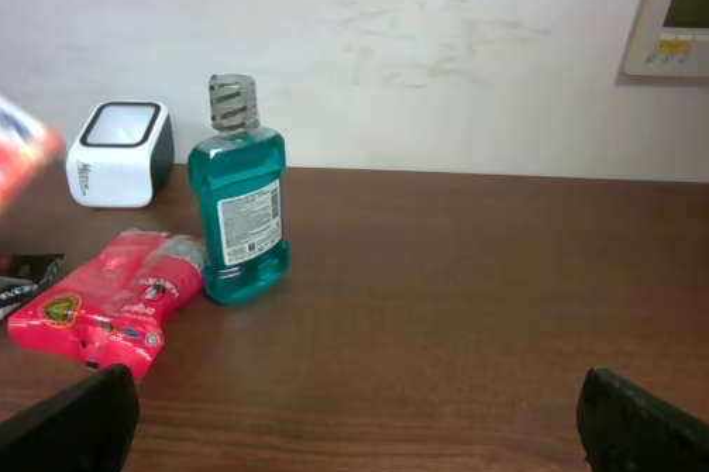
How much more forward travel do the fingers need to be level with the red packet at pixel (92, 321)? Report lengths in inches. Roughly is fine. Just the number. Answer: 7
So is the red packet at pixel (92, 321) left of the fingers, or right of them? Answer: left
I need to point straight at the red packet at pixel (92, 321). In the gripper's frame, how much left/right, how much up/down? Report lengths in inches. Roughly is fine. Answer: left: 7, then down: 5
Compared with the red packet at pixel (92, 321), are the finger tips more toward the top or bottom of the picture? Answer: bottom
